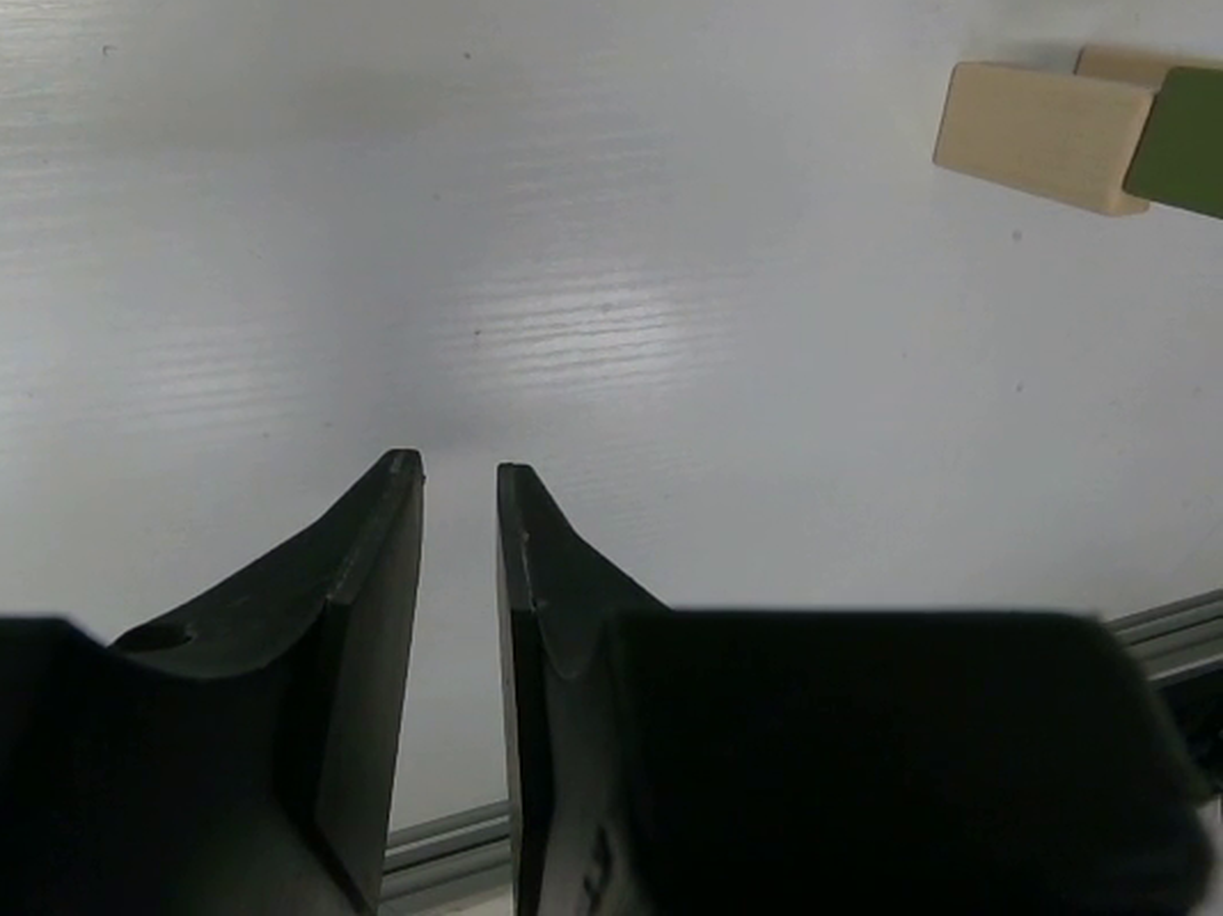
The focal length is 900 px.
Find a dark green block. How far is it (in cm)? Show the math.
Position in the image: (1180, 159)
Edge pixels: (1173, 69), (1173, 204)
Apparent size = 204 - 69 = 135 px
Real size: about 3.0 cm
Distance = focal length * real size / apparent size = 900 * 3.0 / 135 = 20.0 cm
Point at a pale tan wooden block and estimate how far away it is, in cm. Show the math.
Position in the image: (1052, 136)
Edge pixels: (1038, 195), (1062, 74)
Apparent size = sqrt((1062 - 1038)^2 + (195 - 74)^2) = 123 px
Real size: about 3.1 cm
Distance = focal length * real size / apparent size = 900 * 3.1 / 123 = 22.7 cm
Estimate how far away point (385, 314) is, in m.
0.23
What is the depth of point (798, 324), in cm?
27.7
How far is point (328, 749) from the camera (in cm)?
8.3
